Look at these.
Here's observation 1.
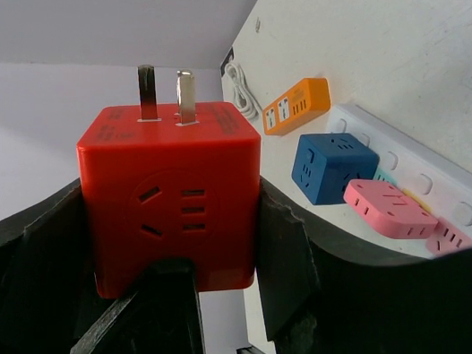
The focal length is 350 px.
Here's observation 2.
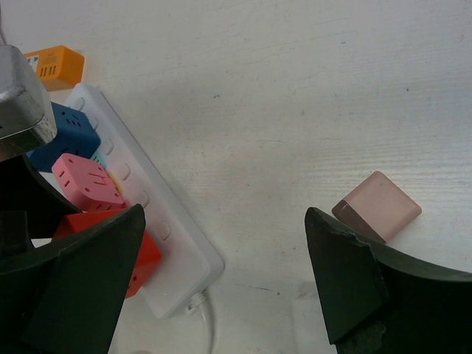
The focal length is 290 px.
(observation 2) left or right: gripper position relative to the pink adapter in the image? right
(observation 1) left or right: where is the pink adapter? right
